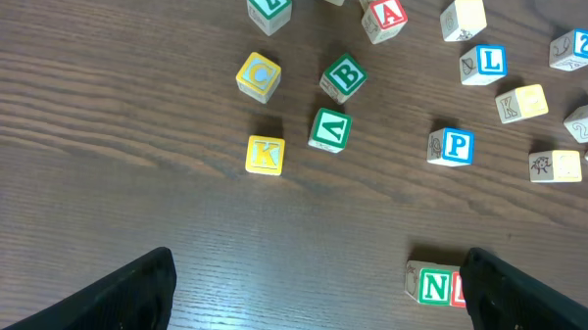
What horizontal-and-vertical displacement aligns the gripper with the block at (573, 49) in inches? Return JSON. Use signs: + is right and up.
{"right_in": 10.4, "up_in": 1.1}

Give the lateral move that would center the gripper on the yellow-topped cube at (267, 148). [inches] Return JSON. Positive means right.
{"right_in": -1.6}

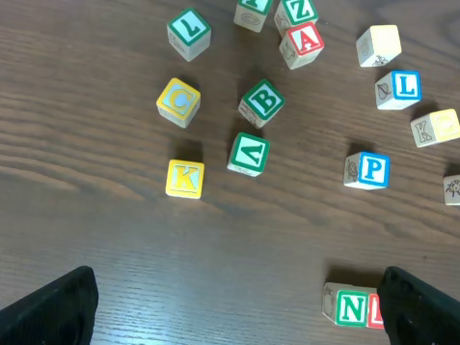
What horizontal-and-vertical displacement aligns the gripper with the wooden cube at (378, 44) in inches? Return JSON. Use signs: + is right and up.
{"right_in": 5.6, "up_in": 2.0}

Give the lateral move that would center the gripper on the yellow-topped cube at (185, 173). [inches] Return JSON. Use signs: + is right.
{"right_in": -1.7}

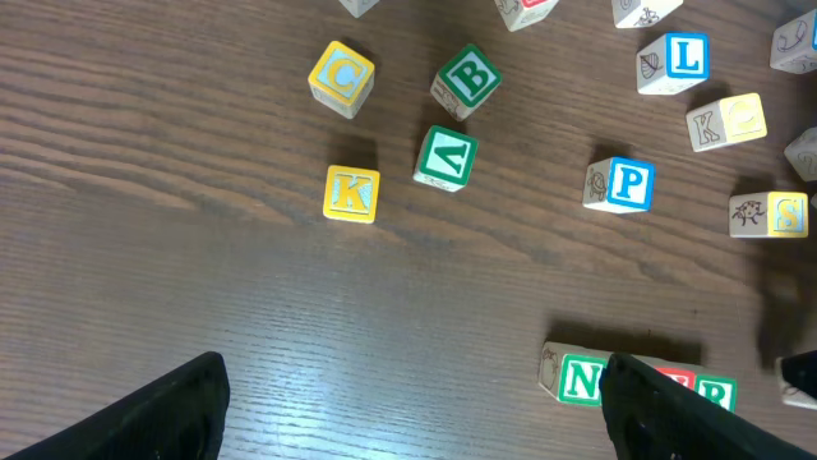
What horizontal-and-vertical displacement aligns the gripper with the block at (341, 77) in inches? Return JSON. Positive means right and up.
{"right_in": -1.6, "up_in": 1.8}

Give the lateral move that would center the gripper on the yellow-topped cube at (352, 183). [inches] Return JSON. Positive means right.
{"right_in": -1.3}

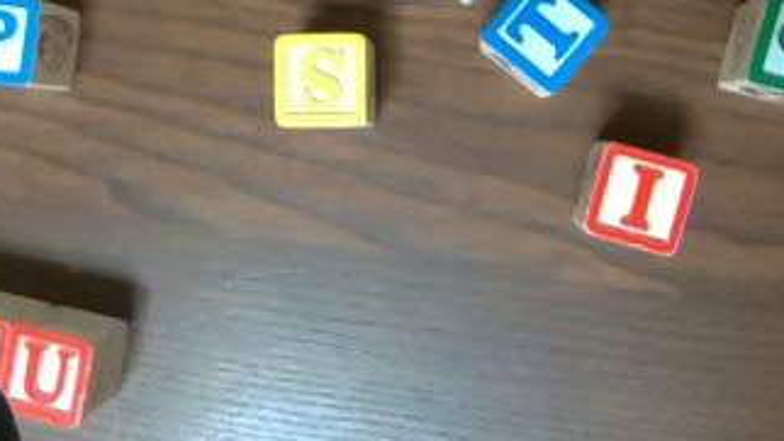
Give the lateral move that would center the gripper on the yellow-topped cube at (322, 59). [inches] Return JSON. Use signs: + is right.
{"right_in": -0.9}

